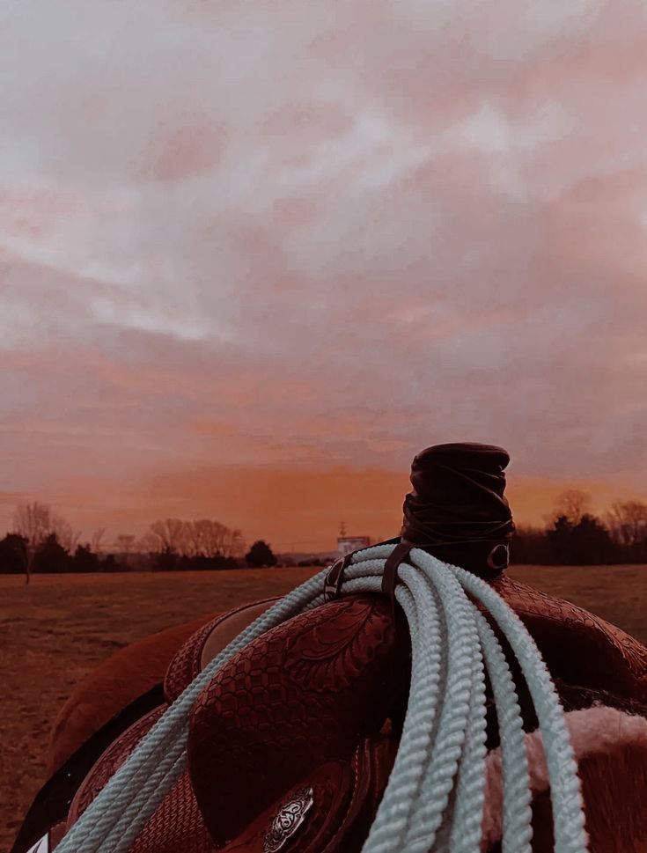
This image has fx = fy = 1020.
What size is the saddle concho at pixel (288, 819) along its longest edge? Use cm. 4.5 cm
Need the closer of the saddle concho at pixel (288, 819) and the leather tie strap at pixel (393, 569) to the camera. The saddle concho
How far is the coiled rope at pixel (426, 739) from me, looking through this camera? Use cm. 54.8 cm
